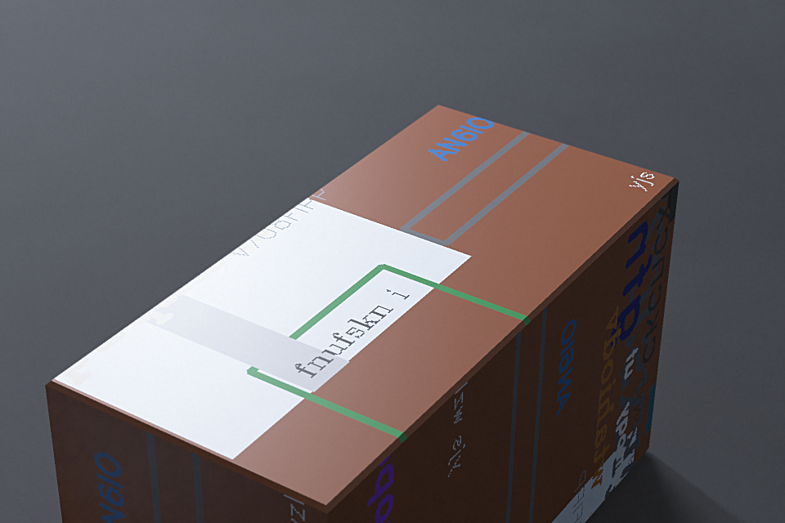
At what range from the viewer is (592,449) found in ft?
1.166

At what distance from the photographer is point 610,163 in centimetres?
35.4

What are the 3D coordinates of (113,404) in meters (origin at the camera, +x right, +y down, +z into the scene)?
(-0.046, 0.024, 0.284)

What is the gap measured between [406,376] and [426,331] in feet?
0.045

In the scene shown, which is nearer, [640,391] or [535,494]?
[535,494]

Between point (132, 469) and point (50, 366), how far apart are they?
0.133m

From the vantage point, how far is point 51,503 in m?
0.371

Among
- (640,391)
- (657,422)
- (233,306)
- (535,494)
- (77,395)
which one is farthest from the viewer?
(657,422)

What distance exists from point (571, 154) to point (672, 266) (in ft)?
0.345

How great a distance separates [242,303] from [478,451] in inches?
1.97

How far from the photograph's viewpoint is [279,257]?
0.322 metres

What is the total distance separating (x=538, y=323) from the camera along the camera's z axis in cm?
31.0

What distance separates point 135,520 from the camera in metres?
0.293

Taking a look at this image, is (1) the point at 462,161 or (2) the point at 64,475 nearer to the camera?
(2) the point at 64,475

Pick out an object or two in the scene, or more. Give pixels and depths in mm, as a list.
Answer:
- box (392, 349): 298 mm

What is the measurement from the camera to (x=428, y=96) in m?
0.535

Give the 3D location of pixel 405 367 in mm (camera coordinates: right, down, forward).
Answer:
(2, 18, 293)

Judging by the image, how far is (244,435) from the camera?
10.90 inches
